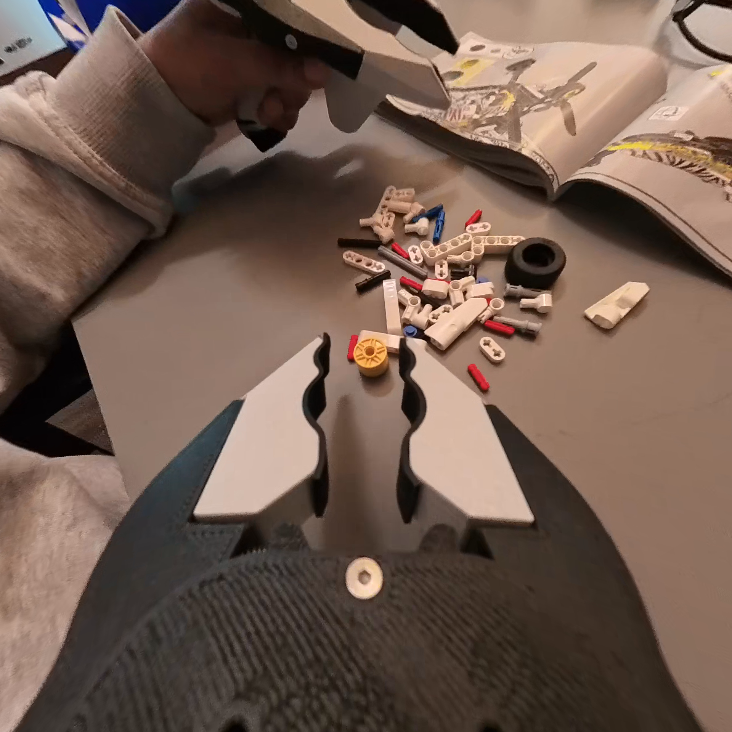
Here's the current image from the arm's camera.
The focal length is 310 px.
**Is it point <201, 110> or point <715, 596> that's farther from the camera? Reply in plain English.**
I think point <201, 110>.

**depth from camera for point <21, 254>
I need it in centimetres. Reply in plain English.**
Roughly 19.3 centimetres.

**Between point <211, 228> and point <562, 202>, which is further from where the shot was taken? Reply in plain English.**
Point <211, 228> is further away.

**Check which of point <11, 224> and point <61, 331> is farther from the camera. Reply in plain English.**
That would be point <61, 331>.

